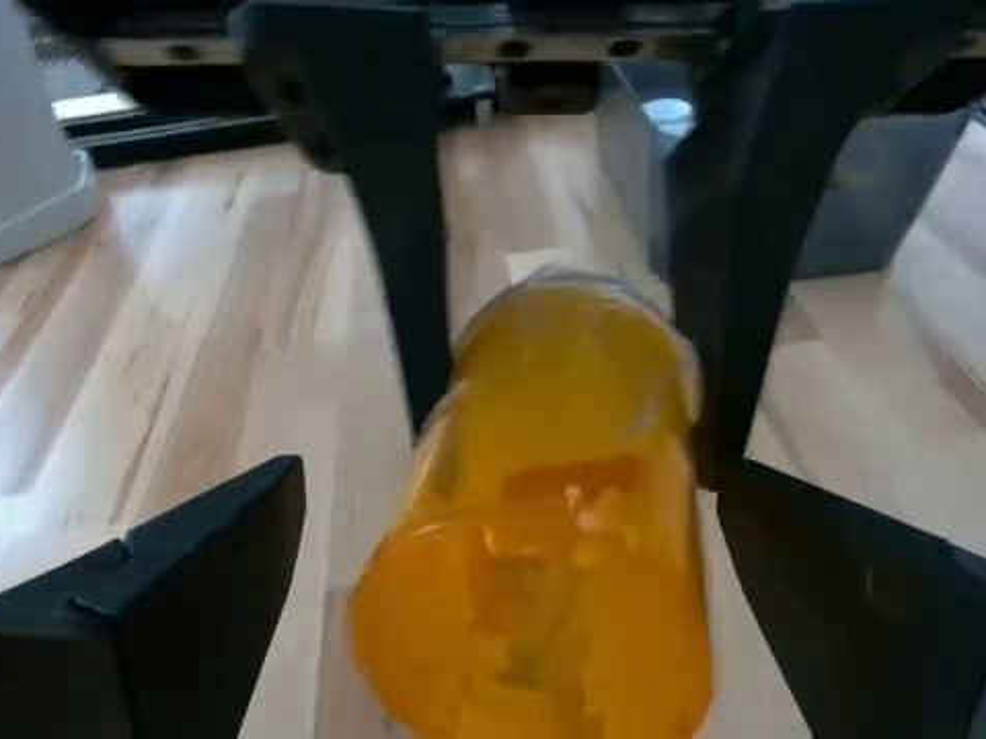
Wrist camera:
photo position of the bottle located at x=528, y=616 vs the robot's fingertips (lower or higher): lower
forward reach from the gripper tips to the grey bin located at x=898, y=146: 0.20 m
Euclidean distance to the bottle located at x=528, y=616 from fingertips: 0.04 m
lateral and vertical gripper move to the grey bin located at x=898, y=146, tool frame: right: 0.17 m, then up: 0.05 m
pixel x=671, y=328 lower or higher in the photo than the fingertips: higher
